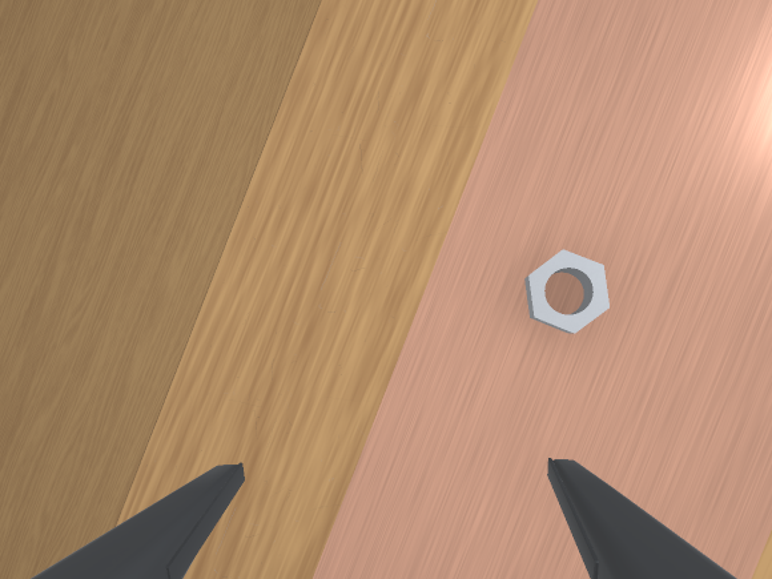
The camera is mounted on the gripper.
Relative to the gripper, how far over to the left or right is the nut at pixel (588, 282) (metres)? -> Close to 0.093 metres right.
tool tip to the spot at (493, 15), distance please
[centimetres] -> Approximately 26.6 centimetres.
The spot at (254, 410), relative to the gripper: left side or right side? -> Confirmed: left.
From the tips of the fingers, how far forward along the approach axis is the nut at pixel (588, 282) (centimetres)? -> 13.6 centimetres in the pointing direction.
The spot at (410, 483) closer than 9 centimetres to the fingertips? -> No.
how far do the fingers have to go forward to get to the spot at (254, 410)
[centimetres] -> Looks like 15.0 centimetres.
